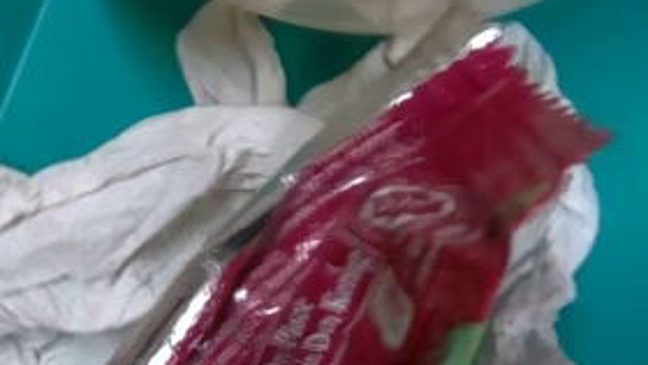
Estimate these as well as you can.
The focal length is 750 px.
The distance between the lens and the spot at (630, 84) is 111 mm.
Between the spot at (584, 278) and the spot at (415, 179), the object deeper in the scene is the spot at (584, 278).
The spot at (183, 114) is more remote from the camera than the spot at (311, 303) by 29 mm.
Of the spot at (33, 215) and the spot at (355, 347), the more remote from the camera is the spot at (33, 215).
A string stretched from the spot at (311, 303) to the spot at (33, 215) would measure 50 mm.
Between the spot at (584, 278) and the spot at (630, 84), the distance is 27 mm.
